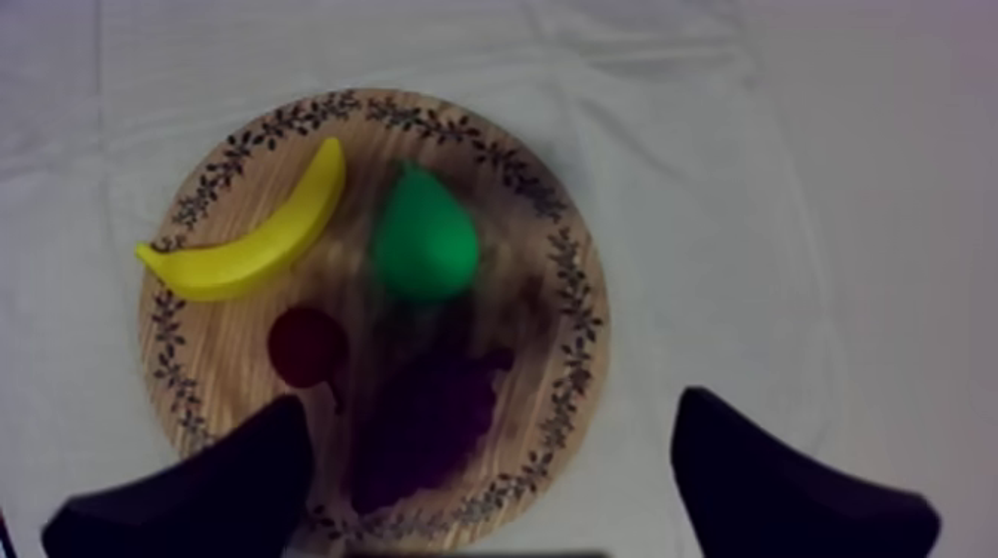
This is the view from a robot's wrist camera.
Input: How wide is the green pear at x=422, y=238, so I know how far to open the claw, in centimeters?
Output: Around 6.1 cm.
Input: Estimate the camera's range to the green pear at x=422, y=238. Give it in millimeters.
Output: Around 315 mm.
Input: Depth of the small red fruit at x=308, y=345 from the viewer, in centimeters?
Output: Around 30.6 cm.
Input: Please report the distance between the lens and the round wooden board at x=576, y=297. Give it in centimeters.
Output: Around 37.8 cm.
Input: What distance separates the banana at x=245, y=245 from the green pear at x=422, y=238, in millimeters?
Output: Around 104 mm.
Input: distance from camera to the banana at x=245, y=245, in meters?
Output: Around 0.306 m.
